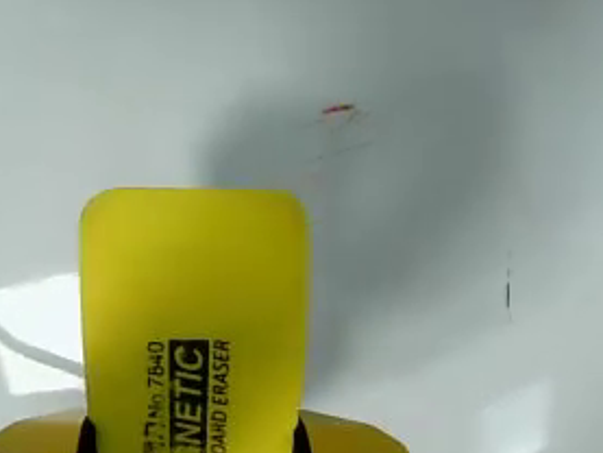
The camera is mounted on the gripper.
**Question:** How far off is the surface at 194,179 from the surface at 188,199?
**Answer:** Approximately 8.0 cm.

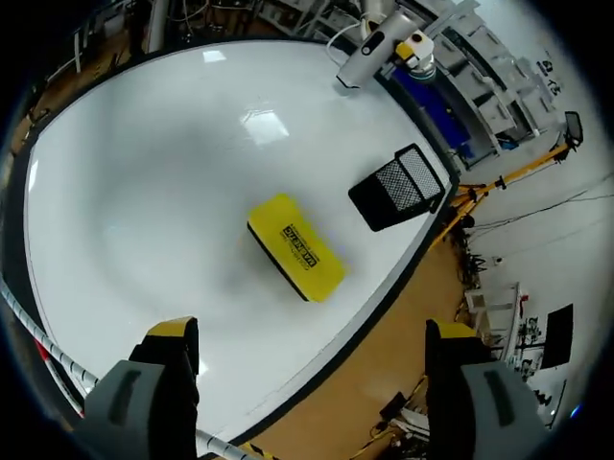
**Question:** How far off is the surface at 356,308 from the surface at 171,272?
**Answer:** Approximately 21.1 cm.

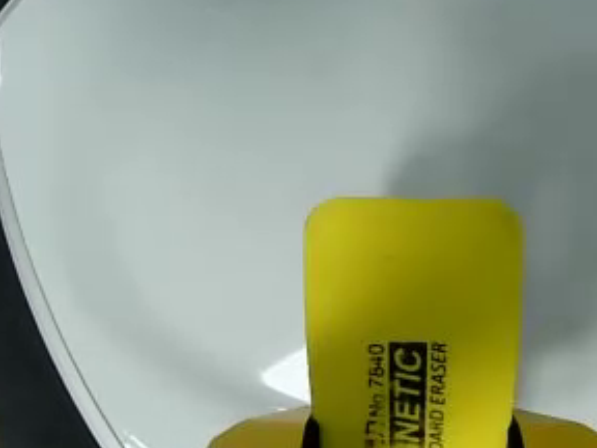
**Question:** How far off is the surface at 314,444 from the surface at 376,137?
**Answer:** Approximately 11.1 cm.

